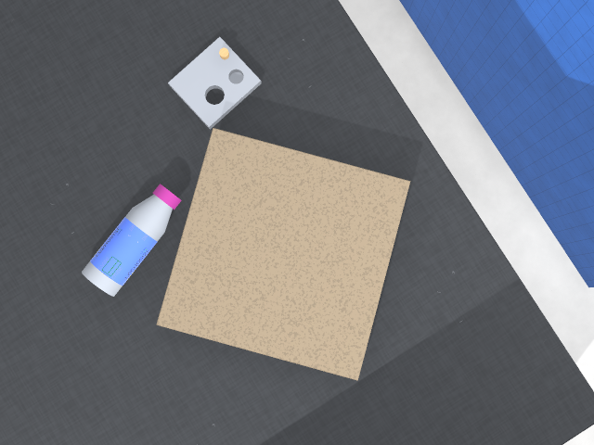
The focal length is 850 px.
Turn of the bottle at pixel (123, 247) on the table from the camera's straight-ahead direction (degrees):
37°
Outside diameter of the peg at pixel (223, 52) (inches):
0.4 inches
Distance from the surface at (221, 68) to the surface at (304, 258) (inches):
9.3 inches
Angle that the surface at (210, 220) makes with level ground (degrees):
0°
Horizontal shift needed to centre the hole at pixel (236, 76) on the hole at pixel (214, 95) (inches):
1.3 inches
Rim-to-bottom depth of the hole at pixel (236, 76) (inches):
0.5 inches
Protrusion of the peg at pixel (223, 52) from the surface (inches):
0.4 inches
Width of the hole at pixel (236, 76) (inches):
0.7 inches
